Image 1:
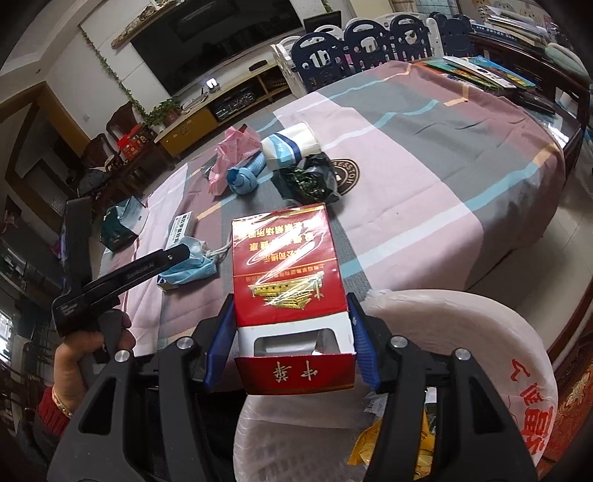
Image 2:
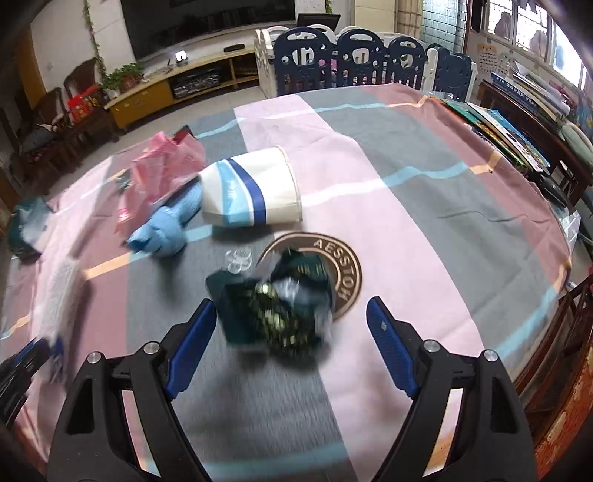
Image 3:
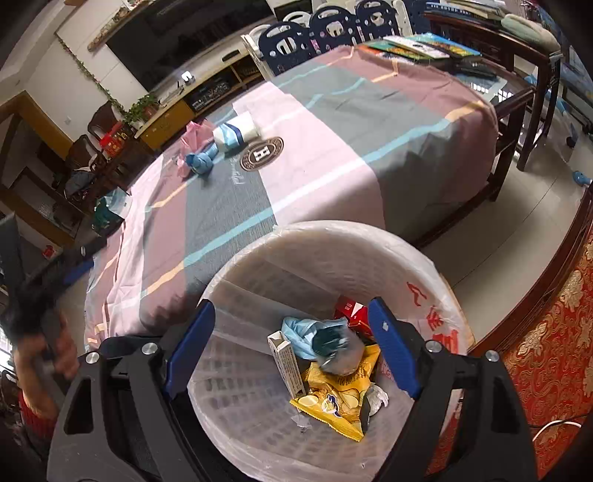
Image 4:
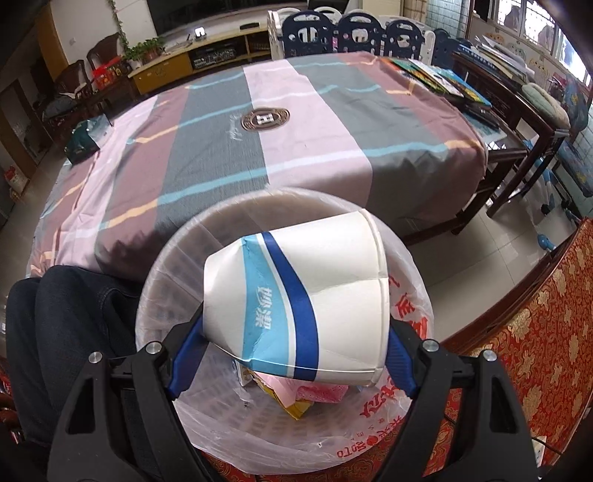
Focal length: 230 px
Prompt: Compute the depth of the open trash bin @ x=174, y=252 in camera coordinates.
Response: 22.3 cm

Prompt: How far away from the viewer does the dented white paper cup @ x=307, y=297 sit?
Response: 9.8 cm

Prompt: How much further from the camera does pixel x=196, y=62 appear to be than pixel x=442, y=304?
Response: 99.1 cm

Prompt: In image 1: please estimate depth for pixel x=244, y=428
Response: 14.5 cm

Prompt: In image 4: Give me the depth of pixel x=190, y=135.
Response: 34.3 cm

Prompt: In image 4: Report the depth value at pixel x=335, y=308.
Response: 9.3 cm

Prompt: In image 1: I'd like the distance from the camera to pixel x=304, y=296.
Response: 10.4 cm

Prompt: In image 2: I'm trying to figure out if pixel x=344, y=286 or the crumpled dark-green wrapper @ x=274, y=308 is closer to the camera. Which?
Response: the crumpled dark-green wrapper @ x=274, y=308

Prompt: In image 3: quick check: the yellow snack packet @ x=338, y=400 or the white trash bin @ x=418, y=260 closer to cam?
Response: the white trash bin

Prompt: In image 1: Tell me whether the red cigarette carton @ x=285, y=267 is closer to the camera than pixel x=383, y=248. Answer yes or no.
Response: yes

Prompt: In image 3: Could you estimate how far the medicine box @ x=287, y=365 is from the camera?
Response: 26.5 cm

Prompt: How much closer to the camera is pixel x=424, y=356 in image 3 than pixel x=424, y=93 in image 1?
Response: 25.6 cm

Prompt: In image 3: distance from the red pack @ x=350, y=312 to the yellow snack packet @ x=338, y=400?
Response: 11.9 cm

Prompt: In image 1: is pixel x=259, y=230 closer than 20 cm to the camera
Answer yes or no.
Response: yes

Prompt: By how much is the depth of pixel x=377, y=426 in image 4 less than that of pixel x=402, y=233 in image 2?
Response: 5.9 cm

